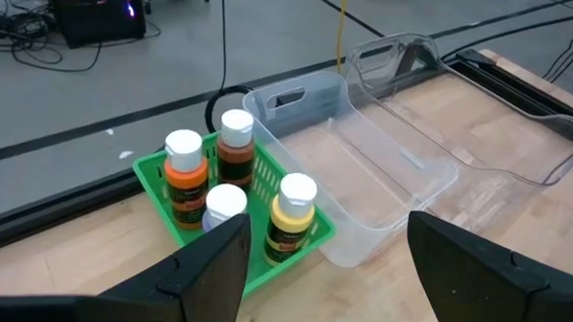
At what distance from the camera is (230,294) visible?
8.5 cm

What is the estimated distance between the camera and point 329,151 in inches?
16.50

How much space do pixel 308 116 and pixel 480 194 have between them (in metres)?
0.237

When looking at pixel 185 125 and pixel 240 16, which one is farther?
pixel 240 16

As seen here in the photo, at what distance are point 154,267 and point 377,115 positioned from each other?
35.4cm

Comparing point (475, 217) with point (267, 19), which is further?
point (267, 19)

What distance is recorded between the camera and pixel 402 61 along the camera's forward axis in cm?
56.5

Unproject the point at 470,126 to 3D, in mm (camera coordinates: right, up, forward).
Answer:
(291, 55, 510)

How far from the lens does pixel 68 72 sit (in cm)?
184.8

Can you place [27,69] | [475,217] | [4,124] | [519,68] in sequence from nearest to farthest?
[475,217]
[519,68]
[4,124]
[27,69]

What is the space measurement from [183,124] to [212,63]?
0.619 metres

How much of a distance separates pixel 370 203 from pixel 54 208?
12.24 inches

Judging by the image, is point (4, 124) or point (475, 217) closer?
point (475, 217)

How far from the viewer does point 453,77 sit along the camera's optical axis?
613 mm

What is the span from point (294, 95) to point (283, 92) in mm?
20

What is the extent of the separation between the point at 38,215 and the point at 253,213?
187 millimetres

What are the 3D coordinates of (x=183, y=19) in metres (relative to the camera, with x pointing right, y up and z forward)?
(-0.769, 1.054, 2.474)

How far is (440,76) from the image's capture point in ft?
1.994

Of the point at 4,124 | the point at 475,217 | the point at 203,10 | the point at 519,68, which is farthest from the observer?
the point at 203,10

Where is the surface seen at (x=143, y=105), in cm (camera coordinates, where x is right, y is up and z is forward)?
(-74.6, 28.8, 173.9)

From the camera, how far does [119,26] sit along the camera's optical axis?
6.977ft

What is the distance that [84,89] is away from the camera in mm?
1765

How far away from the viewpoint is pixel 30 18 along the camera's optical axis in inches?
80.49
